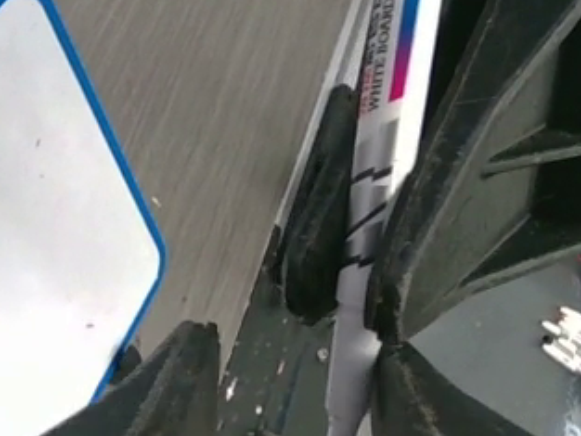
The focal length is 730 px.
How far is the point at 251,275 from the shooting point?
0.529 m

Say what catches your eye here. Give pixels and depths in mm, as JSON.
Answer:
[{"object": "marker", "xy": [387, 39], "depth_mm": 115}]

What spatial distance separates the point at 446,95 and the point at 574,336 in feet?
2.604

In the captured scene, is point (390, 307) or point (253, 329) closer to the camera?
point (390, 307)

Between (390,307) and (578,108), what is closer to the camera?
(390,307)

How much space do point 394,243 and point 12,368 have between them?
10.14 inches

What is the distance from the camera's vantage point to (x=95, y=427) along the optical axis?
8.7 centimetres

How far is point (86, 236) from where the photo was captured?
358 mm

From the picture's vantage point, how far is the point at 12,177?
299 mm

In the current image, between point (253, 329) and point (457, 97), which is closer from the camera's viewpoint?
point (457, 97)

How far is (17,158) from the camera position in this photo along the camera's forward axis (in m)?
0.300

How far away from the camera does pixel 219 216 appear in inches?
20.50

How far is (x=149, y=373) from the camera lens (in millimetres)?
107

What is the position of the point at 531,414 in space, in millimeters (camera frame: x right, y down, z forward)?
(255, 208, 755)

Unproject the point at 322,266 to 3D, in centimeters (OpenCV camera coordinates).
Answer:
(0.5, 0.8, 12.4)

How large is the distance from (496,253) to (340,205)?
0.046m

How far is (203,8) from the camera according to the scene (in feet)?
1.808

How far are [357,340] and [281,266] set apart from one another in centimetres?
42.7
